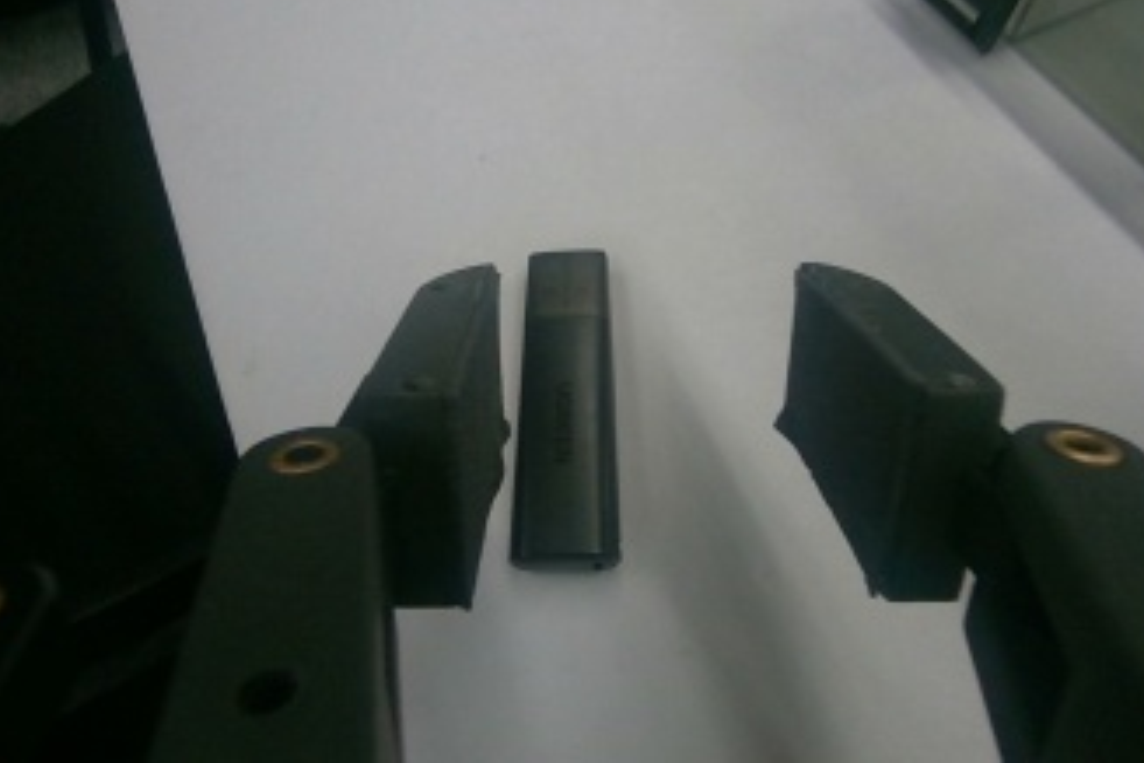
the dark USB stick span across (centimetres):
1.7
